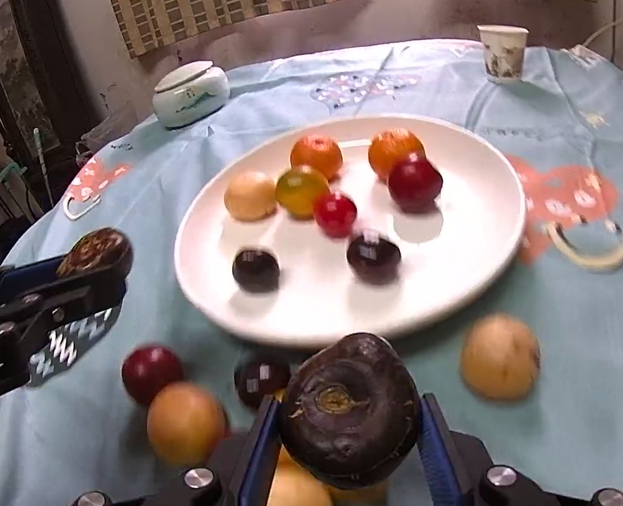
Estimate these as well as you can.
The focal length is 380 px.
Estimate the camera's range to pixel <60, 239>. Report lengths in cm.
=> approximately 41.8 centimeters
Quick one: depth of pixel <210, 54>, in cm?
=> approximately 122.9 centimeters
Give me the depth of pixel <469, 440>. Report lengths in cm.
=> approximately 8.0 centimeters
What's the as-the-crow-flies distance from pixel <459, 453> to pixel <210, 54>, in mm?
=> approximately 1454 millimeters
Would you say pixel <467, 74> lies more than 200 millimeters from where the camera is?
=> yes
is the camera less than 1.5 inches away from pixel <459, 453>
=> no
